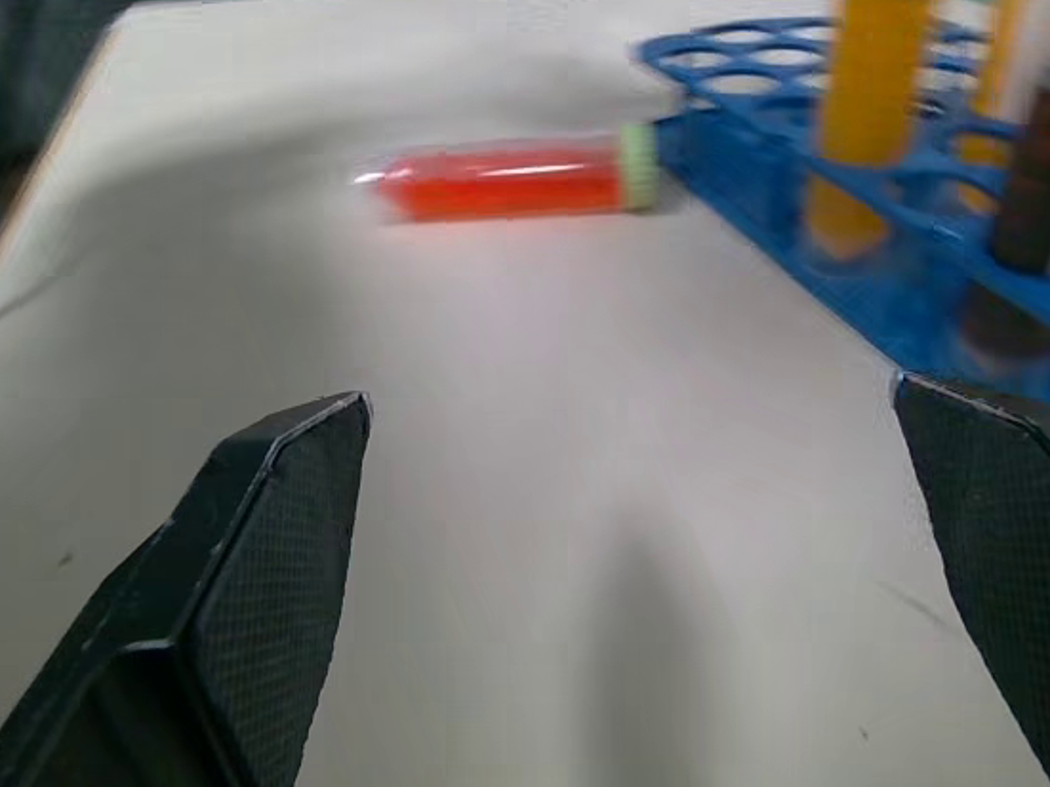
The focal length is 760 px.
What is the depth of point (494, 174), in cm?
29.7
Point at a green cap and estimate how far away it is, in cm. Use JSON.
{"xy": [637, 138], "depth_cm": 29.6}
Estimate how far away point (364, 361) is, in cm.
23.4
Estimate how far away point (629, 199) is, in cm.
29.7
